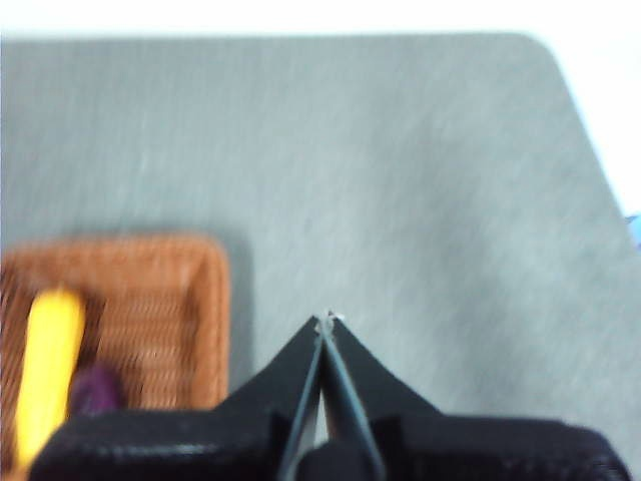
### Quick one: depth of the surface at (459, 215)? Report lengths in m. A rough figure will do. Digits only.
0.52

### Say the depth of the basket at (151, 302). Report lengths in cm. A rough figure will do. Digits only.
42

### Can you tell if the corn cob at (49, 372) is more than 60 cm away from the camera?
no

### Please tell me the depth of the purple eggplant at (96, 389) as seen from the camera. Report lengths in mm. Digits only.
350

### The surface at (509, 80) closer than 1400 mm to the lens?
yes

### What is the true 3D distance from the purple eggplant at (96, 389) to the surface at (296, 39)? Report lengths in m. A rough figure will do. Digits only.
0.48

